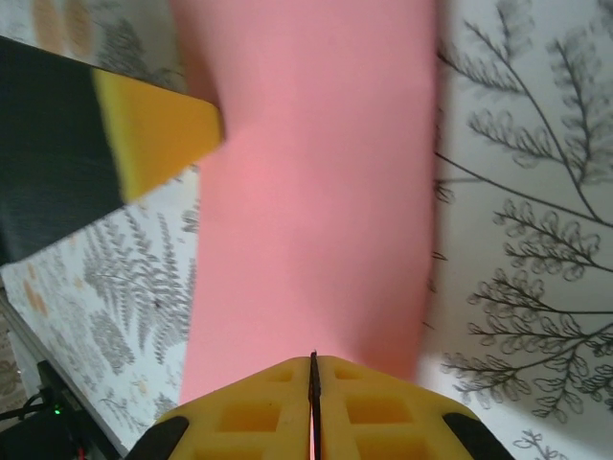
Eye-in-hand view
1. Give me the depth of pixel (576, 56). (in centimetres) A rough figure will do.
Approximately 6 centimetres
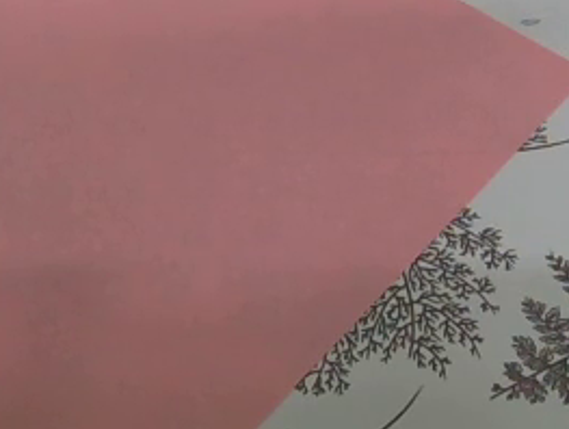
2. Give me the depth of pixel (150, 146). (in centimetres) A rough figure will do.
Approximately 20 centimetres
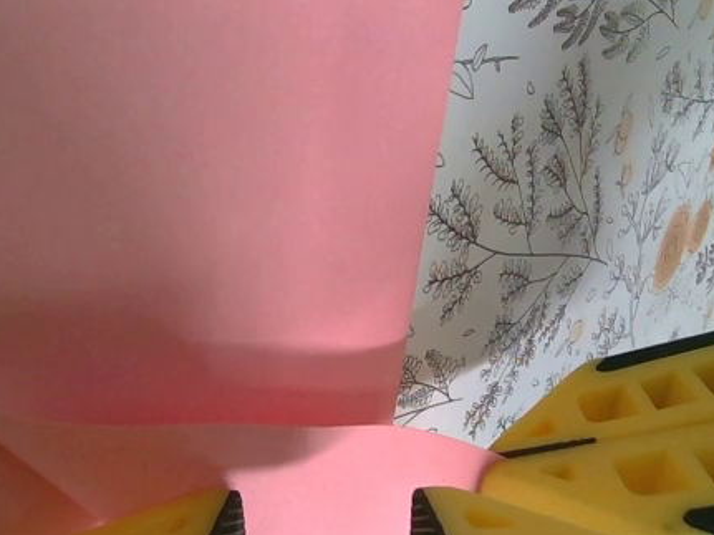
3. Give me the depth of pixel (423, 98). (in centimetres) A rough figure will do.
Approximately 12 centimetres
